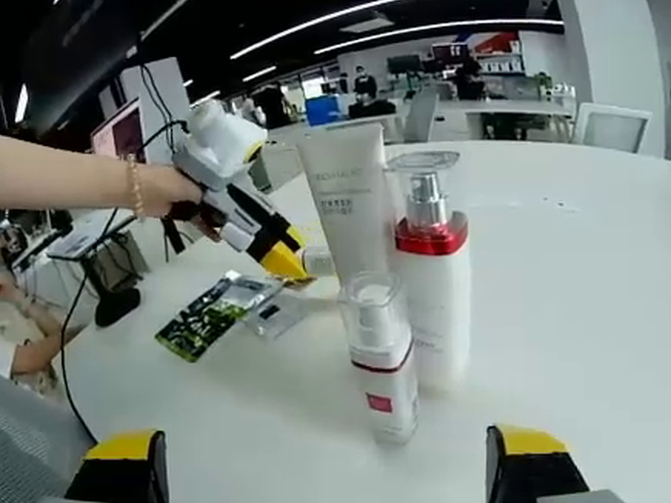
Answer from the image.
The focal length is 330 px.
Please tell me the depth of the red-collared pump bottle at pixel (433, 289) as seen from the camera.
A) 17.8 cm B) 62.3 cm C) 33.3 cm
A
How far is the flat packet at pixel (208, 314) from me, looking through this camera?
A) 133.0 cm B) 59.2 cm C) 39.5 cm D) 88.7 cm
C
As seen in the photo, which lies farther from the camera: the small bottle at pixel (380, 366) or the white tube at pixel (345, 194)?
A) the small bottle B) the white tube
B
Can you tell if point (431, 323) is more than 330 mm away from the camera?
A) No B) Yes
A
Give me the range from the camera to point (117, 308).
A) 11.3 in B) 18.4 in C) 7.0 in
B
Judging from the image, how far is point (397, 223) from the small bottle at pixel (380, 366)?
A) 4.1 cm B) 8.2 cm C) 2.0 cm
B
